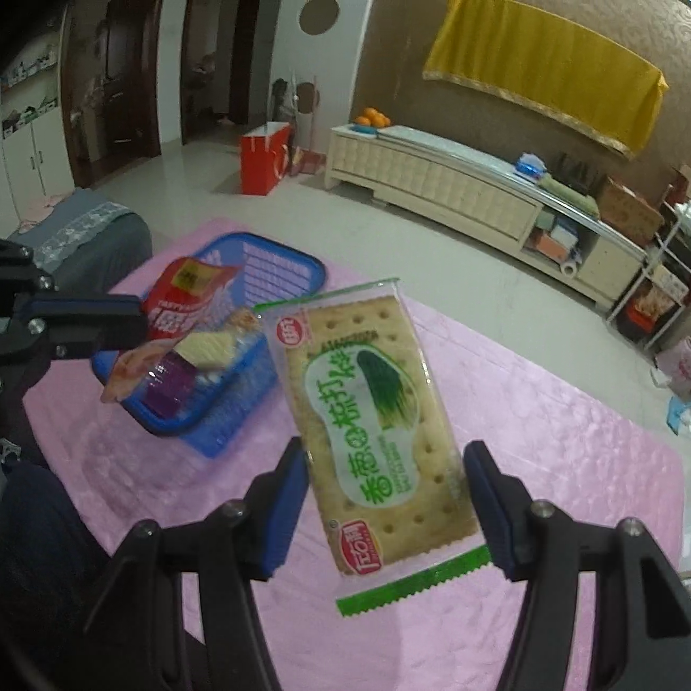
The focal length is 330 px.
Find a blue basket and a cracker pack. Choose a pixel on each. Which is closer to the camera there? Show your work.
Blue basket: at (280, 271), depth ≈ 39.8 cm
Cracker pack: at (373, 420), depth ≈ 11.8 cm
Depths: 11.8 < 39.8
Answer: cracker pack
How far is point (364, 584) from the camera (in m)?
0.096
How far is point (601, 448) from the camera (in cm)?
43.3
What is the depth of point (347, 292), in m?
0.143
